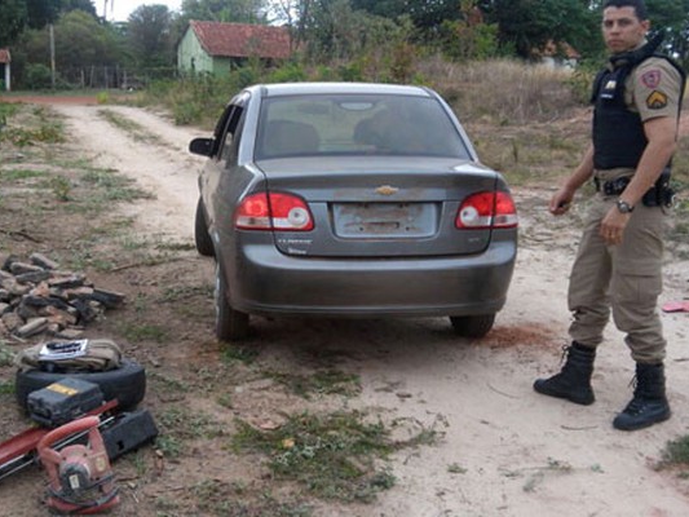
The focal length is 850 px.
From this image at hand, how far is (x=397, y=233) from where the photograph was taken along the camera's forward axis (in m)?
4.54

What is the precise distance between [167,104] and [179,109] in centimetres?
587

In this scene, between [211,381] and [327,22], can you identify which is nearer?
[211,381]

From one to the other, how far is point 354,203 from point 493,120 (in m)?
15.8

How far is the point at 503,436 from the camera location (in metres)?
4.02

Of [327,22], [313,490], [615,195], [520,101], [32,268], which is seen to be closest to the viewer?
[313,490]

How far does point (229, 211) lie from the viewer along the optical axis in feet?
15.6

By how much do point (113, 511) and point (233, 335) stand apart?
2.01 m

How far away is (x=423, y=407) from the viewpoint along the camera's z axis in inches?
171

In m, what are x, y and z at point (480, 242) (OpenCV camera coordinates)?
(0.74, -0.09, 4.67)

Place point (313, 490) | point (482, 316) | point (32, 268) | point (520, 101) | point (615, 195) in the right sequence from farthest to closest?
point (520, 101)
point (32, 268)
point (482, 316)
point (615, 195)
point (313, 490)

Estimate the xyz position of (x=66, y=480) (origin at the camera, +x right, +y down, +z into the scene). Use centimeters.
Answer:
(-101, 80, 308)

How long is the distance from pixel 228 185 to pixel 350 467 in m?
2.08

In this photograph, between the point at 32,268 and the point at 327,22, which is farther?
the point at 327,22

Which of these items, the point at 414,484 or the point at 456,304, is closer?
the point at 414,484

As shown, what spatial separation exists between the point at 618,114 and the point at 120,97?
147ft

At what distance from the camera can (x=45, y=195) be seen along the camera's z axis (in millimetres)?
10693

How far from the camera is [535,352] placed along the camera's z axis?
17.2ft

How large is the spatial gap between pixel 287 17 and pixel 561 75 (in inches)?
675

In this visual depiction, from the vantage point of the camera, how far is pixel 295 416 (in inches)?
162

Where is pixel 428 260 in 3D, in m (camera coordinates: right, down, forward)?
(0.45, 0.01, 4.55)

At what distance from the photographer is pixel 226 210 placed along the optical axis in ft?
15.9

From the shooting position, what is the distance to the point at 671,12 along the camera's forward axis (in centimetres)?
4957
